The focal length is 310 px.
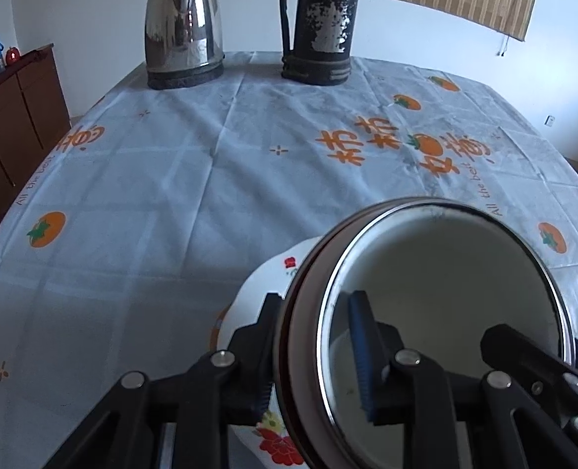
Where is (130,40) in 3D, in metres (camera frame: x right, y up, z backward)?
(-1.065, 1.229, -1.466)

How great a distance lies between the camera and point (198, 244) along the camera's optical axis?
0.847ft

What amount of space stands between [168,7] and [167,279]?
0.458 metres

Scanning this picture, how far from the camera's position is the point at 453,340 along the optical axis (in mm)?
122

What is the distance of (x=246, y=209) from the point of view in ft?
0.943

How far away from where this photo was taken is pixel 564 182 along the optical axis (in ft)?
1.205

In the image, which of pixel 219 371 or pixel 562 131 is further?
pixel 562 131

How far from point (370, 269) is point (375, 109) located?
1.367 feet

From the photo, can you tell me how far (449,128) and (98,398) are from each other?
22.35 inches

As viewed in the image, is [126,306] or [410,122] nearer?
[126,306]

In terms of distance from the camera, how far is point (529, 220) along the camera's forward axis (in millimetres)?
298

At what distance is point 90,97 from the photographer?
175.8 cm

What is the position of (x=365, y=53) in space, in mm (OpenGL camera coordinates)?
(445, 1103, -1561)

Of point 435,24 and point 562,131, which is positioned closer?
point 435,24

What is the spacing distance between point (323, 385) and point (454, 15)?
6.852ft

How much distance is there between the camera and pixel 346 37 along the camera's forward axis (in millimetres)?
446

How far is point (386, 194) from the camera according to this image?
30.9 cm

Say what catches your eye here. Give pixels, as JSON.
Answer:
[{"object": "floral plate", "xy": [254, 300]}]
